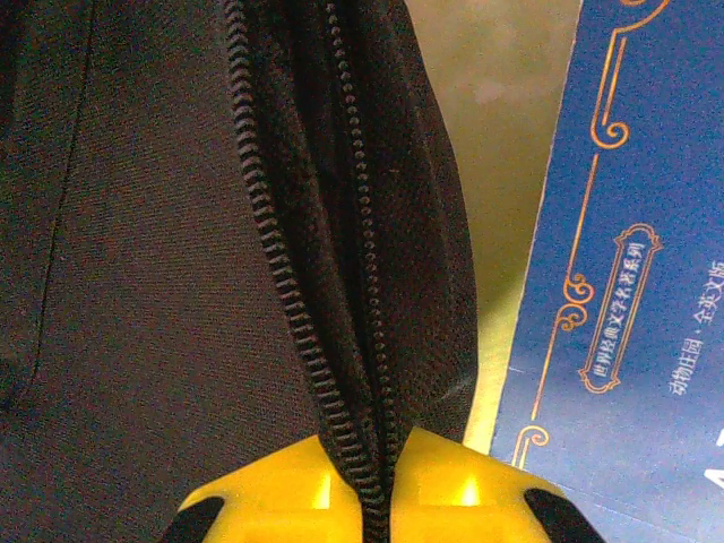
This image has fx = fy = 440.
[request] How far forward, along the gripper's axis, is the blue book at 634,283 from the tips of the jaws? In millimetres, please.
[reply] I'd say 14 mm.
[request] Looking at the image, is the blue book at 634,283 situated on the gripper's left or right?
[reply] That's right.
